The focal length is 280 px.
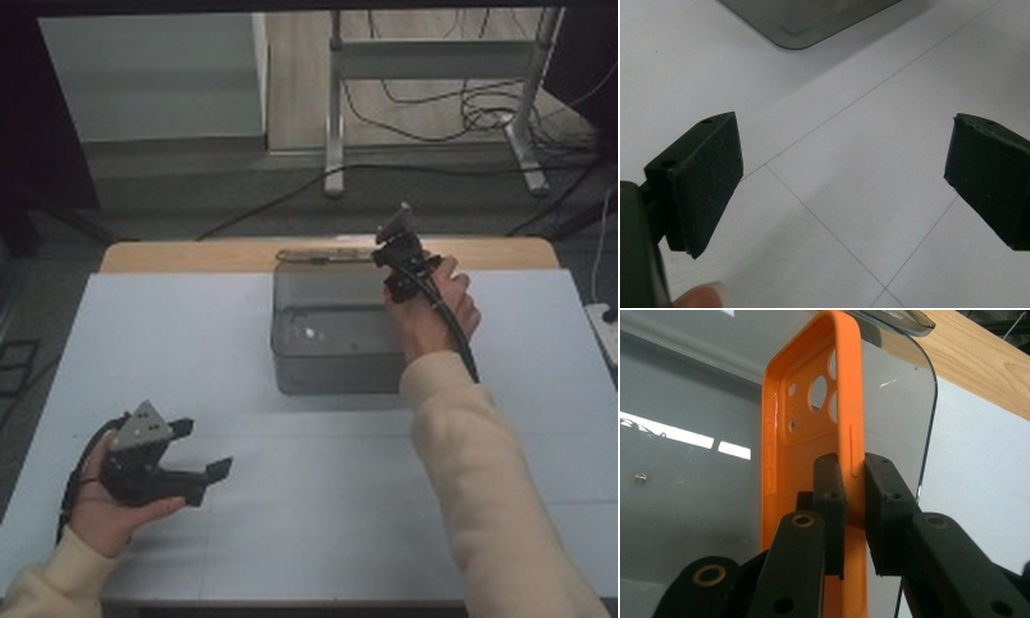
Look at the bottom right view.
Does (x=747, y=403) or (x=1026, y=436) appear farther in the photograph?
(x=1026, y=436)

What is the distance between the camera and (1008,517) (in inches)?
10.30

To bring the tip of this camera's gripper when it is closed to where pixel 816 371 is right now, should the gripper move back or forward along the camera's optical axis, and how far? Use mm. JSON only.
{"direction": "forward", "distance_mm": 38}

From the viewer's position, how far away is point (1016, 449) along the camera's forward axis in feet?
0.90

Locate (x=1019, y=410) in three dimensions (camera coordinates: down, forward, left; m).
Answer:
(-0.060, 0.314, -0.220)

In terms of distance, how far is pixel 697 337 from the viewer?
0.18m

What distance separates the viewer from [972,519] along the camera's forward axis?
24.5 cm

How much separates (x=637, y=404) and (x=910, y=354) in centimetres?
21.0

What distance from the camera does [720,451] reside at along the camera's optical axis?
178 millimetres

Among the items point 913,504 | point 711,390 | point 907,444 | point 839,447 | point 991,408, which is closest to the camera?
point 913,504

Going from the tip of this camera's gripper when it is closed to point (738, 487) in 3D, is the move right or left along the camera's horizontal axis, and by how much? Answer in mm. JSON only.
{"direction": "left", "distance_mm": 64}

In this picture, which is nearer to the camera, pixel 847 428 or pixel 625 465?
pixel 847 428

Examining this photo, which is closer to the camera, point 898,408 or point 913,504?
point 913,504

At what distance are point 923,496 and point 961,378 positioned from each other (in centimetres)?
14.2

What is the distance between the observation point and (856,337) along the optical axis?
10.7 cm

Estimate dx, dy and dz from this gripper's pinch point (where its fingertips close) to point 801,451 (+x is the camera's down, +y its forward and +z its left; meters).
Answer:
(-0.013, 0.047, 0.022)

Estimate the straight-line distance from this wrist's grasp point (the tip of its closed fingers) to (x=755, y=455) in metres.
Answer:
0.09

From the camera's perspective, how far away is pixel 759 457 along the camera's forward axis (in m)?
0.19

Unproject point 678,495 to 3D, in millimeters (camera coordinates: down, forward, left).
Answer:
(19, 166, 88)

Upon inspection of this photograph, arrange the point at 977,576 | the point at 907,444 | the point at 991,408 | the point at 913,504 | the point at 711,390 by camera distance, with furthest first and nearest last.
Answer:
the point at 991,408 → the point at 907,444 → the point at 711,390 → the point at 913,504 → the point at 977,576

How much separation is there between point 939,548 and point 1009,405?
0.32 m

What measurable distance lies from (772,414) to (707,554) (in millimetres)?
95

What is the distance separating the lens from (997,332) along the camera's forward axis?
1.04m

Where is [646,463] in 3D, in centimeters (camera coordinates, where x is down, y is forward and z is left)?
(0.0, 16.2, 10.5)

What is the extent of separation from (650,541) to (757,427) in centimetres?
9.3

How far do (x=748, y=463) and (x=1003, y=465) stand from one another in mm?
237

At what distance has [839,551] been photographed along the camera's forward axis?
7.6 cm
